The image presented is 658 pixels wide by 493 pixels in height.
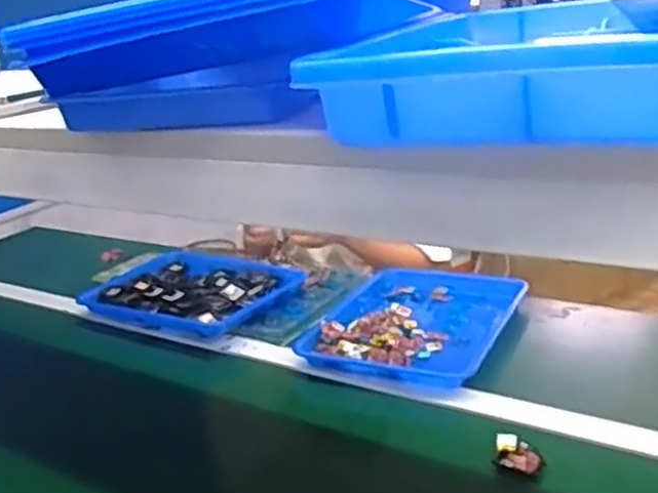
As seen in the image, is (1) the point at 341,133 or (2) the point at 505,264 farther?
(2) the point at 505,264

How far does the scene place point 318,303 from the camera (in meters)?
1.209

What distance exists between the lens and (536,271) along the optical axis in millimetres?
2395

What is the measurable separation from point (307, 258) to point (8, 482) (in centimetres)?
68.3

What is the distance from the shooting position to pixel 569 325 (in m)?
1.080

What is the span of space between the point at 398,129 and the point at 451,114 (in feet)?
0.082

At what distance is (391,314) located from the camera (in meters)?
1.091

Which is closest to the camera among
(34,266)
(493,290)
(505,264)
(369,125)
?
(369,125)

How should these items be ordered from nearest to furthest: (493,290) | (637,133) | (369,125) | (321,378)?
1. (637,133)
2. (369,125)
3. (321,378)
4. (493,290)

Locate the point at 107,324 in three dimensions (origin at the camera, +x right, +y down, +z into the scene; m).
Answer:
(-0.349, 0.122, 1.205)

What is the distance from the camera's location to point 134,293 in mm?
1222

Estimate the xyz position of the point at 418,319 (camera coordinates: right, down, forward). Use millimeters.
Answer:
(127, 103, 1119)

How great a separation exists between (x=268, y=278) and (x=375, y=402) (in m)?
0.320

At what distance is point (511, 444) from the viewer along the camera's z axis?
2.627ft

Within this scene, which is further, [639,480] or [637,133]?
[639,480]

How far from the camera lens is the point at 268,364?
104.3 centimetres

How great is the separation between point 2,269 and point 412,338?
90.9cm

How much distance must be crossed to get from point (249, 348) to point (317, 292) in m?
0.187

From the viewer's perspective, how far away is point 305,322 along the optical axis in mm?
1134

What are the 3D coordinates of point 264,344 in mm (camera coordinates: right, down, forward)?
(-91, 136, 1077)

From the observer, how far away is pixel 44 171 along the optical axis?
0.541 meters

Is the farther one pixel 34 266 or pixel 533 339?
pixel 34 266

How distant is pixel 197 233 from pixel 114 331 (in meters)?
1.273
